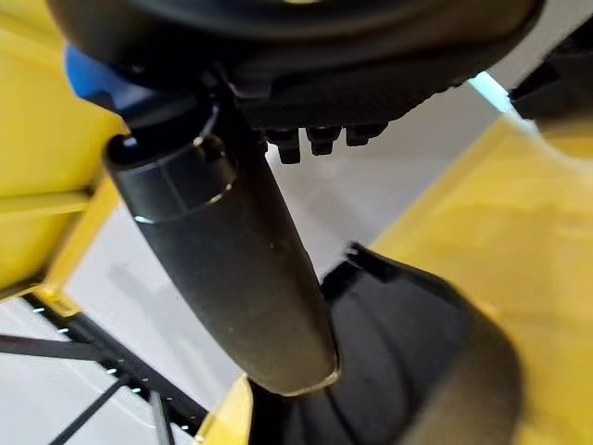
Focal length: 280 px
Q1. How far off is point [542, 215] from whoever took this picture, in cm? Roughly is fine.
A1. roughly 16 centimetres

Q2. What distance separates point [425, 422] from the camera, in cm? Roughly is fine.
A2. roughly 16 centimetres

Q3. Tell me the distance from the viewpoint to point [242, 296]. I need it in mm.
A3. roughly 66 millimetres

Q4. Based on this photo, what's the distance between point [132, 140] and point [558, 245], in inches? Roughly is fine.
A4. roughly 7 inches

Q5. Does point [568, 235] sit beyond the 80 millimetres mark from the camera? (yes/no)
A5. yes

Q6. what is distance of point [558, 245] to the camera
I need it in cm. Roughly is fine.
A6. roughly 14 centimetres

